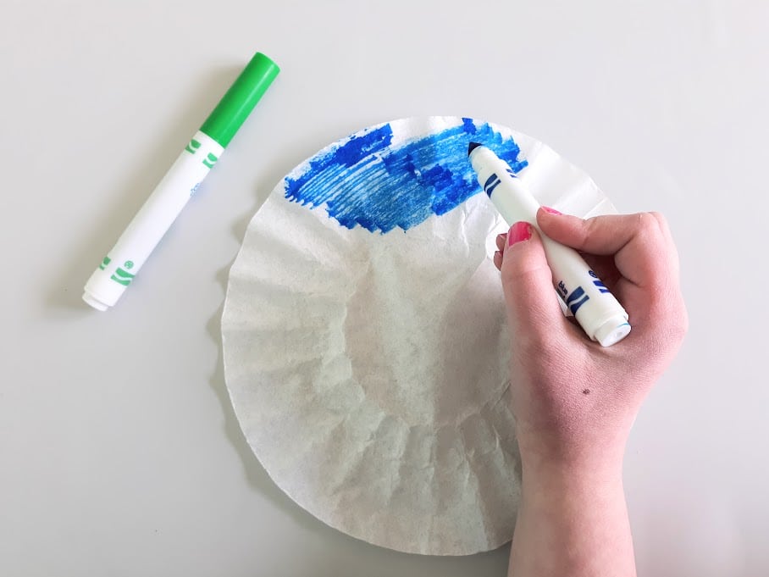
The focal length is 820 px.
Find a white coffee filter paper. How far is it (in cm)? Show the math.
Position in the image: (388, 334)
Edges: (374, 540), (401, 120)
Apparent size = sqrt((401 - 374)^2 + (540 - 120)^2) = 421 px
Actual size ≈ 19.2 cm
Depth = focal length * actual size / apparent size = 820 * 19.2 / 421 = 37.4 cm
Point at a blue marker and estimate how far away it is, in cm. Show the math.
Position in the image: (559, 256)
Edges: (471, 142), (620, 339)
Apparent size = sqrt((620 - 471)^2 + (339 - 142)^2) = 247 px
Actual size ≈ 9.7 cm
Depth = focal length * actual size / apparent size = 820 * 9.7 / 247 = 32.2 cm
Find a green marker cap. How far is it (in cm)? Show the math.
Position in the image: (240, 99)
Edges: (212, 138), (269, 59)
Apparent size = sqrt((269 - 212)^2 + (138 - 59)^2) = 97 px
Actual size ≈ 4.5 cm
Depth = focal length * actual size / apparent size = 820 * 4.5 / 97 = 38.0 cm
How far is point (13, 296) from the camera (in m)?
0.376
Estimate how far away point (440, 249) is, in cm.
38.1
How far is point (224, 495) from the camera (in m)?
0.369
